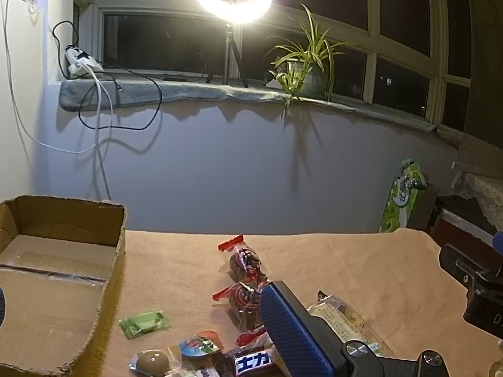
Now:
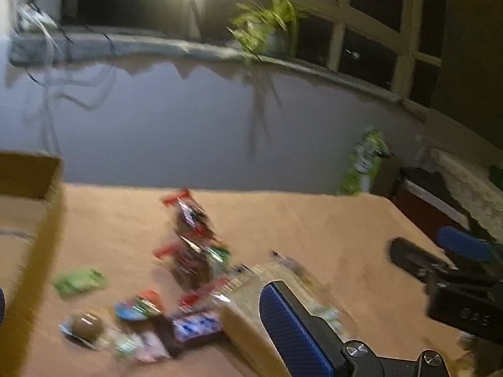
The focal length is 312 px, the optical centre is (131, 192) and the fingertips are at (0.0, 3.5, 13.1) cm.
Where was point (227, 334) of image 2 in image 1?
[278, 367]
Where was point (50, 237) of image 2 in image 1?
[116, 281]
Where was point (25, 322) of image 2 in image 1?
[94, 360]
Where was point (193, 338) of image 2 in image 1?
[248, 371]
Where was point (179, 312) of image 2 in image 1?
[236, 349]
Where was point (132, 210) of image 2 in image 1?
[189, 255]
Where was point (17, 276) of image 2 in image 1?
[93, 319]
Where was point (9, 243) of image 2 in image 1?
[75, 286]
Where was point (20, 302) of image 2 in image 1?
[94, 342]
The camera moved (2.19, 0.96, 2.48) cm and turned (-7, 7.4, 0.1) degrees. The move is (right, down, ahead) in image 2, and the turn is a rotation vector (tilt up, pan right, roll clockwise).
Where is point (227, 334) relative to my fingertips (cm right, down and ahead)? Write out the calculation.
Match in image 1: (278, 367)
Lens distortion: too large to triangulate
Depth ≈ 21.6 cm
Right of the camera ≈ 7.4 cm
Down from the camera ≈ 11.0 cm
Offset = (right, down, depth) - fingertips = (7.4, 11.0, 21.6) - (0.0, 3.5, 13.1) = (7.4, 7.5, 8.5) cm
Is that point where the fingertips would close? no
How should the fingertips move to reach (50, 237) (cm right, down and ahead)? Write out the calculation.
Match in image 1: (116, 281)
Lens distortion: too large to triangulate
Depth ≈ 29.2 cm
Right of the camera ≈ -7.9 cm
Down from the camera ≈ 4.3 cm
Offset = (right, down, depth) - fingertips = (-7.9, 4.3, 29.2) - (0.0, 3.5, 13.1) = (-7.9, 0.8, 16.1) cm
Is that point where the fingertips would close? no
